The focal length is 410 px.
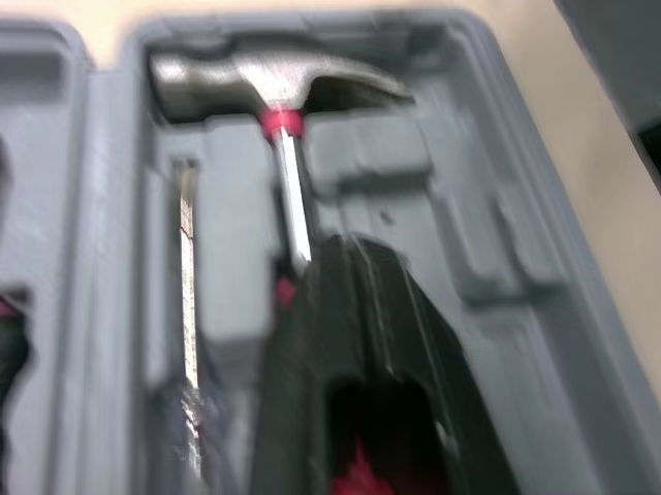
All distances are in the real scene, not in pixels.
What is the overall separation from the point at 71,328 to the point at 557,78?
6.88 inches

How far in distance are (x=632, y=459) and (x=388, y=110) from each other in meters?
0.111

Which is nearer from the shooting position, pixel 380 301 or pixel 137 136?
pixel 380 301

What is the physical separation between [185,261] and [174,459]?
0.148 ft

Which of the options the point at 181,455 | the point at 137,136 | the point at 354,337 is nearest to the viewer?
the point at 354,337

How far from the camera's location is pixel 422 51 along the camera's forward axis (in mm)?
134

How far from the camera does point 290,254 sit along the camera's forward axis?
105 mm

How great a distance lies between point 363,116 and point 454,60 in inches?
1.62

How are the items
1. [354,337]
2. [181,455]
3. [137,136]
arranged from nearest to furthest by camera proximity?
1. [354,337]
2. [181,455]
3. [137,136]

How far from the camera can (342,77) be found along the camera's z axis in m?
0.124

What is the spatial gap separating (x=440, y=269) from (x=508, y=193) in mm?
31

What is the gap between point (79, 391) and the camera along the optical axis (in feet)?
0.290

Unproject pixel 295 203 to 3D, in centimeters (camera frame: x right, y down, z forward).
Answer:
(-0.9, -1.1, 10.7)

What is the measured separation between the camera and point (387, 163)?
0.384 feet

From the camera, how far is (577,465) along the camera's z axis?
90mm

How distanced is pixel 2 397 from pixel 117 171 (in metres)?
0.061

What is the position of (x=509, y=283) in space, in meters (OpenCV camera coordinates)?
(0.047, 0.010, 0.106)

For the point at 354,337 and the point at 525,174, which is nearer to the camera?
the point at 354,337

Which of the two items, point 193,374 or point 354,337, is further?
point 193,374

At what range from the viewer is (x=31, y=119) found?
11.7 cm

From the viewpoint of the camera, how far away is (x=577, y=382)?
97mm

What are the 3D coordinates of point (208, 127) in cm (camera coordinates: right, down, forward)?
(-3.8, -3.6, 12.3)

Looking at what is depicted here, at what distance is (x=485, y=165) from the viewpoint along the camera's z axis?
120 mm
